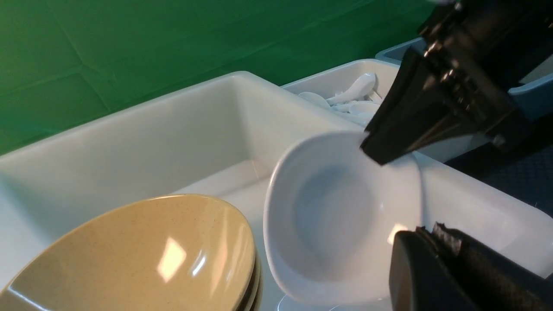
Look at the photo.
**Which one is farther, camera-wise: point [259, 241] or point [498, 37]?**
Point [259, 241].

**In this picture, how far from the camera is point [82, 32]?**
Around 52.3 centimeters.

**Which has the larger depth value, point [284, 127] or point [297, 293]?**
Point [284, 127].

**Give the depth of point [178, 215] relative to the camera.**
Around 39.7 centimeters.

